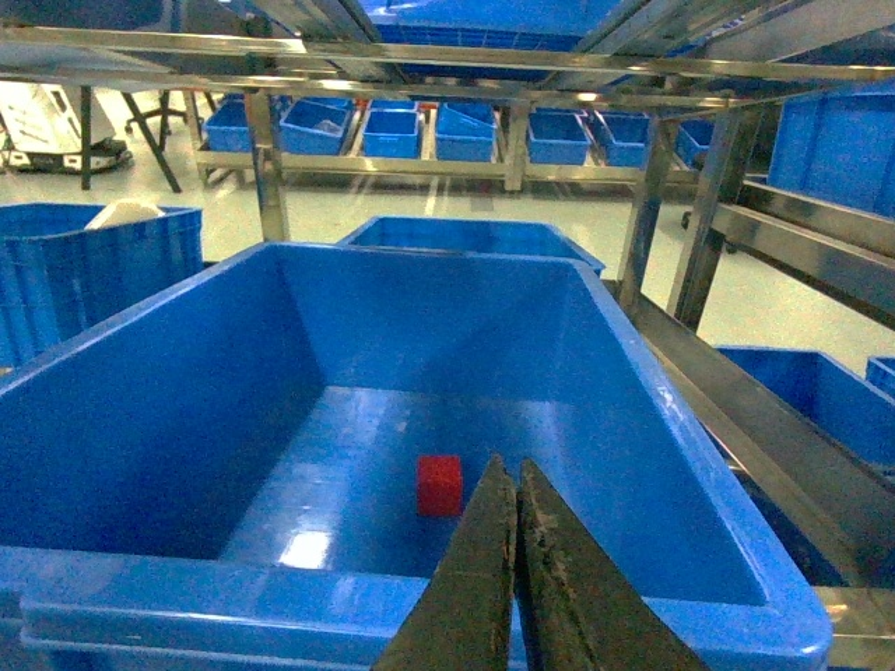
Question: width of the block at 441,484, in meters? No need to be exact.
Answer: 0.04 m

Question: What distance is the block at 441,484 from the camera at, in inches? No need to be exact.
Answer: 18 in

